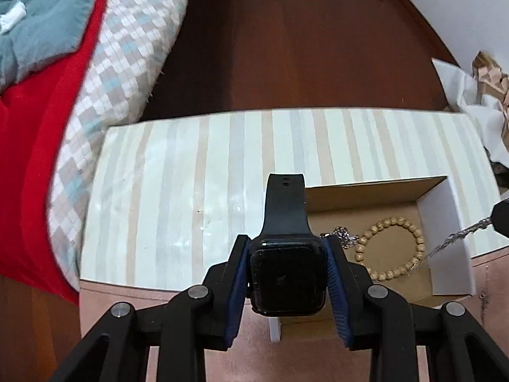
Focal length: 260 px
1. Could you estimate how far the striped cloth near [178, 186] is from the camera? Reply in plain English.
Seen from the camera, the striped cloth near [178, 186] lies at a depth of 28.4 centimeters.
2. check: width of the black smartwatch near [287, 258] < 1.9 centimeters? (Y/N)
N
